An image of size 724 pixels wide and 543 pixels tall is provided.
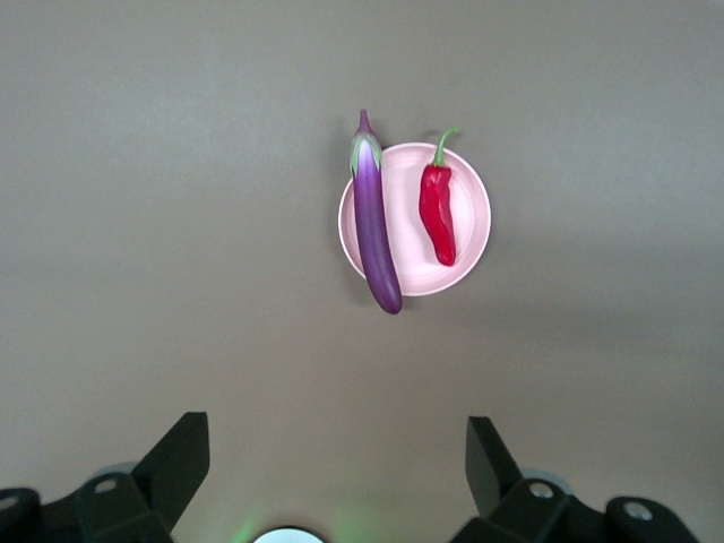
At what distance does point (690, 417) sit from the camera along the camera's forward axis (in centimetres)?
65.7

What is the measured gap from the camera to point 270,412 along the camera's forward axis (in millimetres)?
663

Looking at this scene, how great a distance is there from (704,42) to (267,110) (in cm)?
55.8

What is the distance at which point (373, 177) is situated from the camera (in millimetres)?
522

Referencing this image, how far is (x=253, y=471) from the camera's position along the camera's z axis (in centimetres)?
68.5

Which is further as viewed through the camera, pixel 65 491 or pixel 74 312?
pixel 65 491

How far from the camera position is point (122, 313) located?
2.063ft

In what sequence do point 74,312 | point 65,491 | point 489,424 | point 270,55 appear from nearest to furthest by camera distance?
1. point 489,424
2. point 270,55
3. point 74,312
4. point 65,491

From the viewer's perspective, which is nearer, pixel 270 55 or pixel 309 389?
pixel 270 55

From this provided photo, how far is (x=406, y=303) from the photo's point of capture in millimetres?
624

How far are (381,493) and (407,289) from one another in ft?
1.12

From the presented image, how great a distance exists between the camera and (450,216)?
0.57 metres

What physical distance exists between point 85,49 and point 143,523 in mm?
654

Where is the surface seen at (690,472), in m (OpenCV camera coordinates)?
(0.505, 0.305, 0.676)

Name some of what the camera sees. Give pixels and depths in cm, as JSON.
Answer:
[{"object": "pink plate", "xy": [464, 242], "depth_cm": 59.3}, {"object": "eggplant", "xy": [373, 232], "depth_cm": 53.8}]

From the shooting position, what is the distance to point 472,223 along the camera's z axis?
586 millimetres

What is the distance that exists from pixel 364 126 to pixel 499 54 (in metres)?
0.20

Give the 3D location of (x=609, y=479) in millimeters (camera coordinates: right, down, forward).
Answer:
(383, 318, 682)
